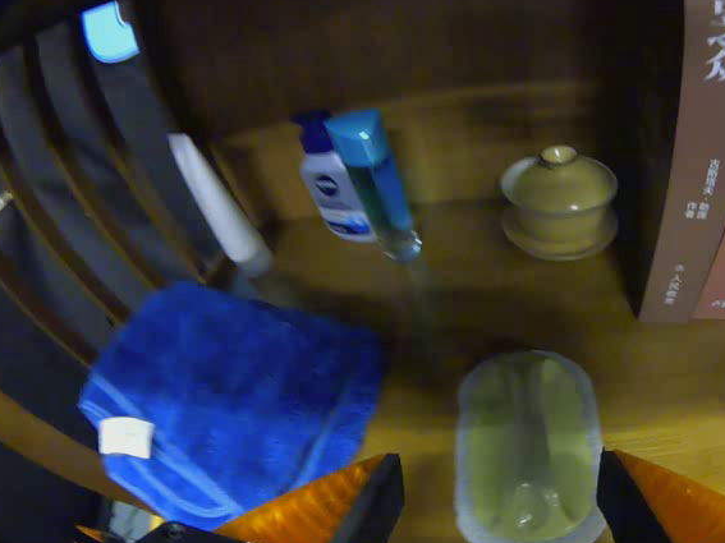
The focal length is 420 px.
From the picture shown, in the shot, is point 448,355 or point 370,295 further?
point 370,295

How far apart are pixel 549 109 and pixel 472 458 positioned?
0.29 m

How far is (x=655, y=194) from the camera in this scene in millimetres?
174

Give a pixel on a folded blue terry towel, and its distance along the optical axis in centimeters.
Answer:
(232, 396), 21.9 centimeters

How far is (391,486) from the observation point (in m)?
0.13

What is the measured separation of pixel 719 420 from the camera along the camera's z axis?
0.15 m

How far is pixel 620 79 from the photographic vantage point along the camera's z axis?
24.1 centimetres

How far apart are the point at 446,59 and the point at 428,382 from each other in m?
0.27

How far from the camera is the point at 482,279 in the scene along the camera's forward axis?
0.30 metres

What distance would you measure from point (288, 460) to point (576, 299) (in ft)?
0.71

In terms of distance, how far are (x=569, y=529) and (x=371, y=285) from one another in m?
0.25

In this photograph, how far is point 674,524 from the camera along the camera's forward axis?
0.06 meters

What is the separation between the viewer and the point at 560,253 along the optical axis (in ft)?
0.91

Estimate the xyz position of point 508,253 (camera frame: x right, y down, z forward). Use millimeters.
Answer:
(112, -17, 311)

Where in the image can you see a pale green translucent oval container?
(528, 454)

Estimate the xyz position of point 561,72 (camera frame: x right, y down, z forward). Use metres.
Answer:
(0.134, -0.177, 0.256)

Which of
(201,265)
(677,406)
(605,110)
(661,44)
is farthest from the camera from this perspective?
(201,265)

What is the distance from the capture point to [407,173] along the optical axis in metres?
0.37

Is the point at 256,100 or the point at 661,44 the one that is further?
the point at 256,100

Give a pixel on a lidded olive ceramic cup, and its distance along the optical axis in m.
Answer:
[558,201], 0.250 m
